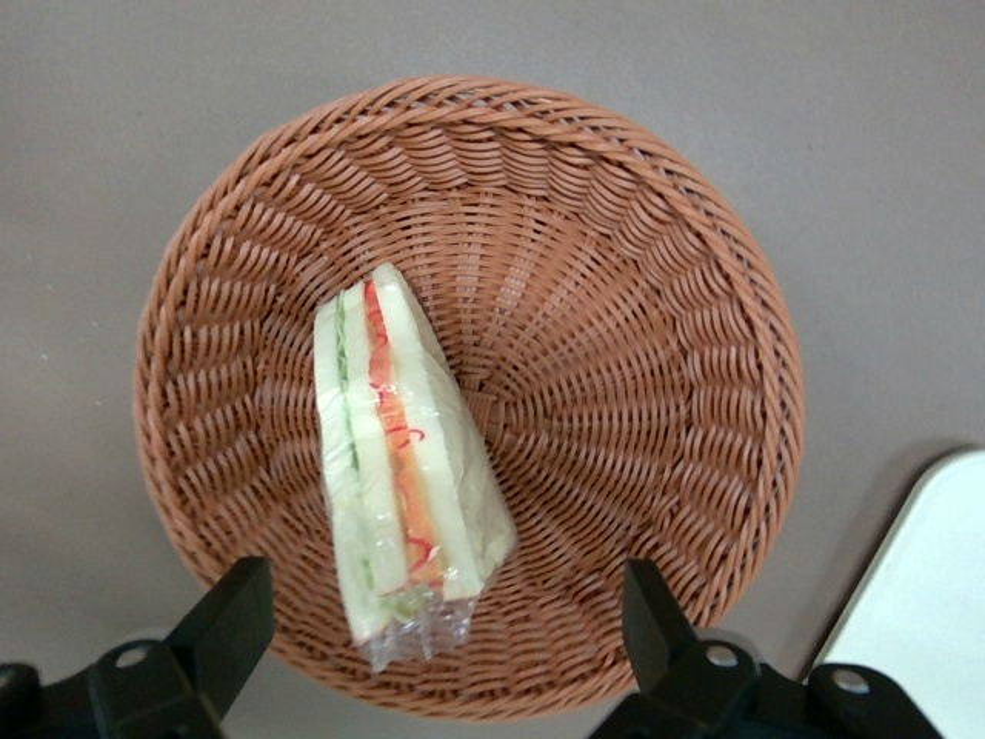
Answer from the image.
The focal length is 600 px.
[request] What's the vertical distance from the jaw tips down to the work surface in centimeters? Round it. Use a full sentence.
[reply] The fingertips are 15 centimetres off the work surface.
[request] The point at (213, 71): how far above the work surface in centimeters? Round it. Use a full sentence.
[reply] Measured up from the work surface, the point at (213, 71) is at 0 centimetres.
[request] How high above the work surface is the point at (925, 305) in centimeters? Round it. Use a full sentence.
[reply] Measured up from the work surface, the point at (925, 305) is at 0 centimetres.
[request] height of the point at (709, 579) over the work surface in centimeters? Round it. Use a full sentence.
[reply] The point at (709, 579) is 5 centimetres above the work surface.
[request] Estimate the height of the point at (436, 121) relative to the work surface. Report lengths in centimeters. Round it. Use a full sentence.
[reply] The point at (436, 121) is 6 centimetres above the work surface.
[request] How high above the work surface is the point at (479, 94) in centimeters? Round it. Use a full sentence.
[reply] Measured up from the work surface, the point at (479, 94) is at 6 centimetres.
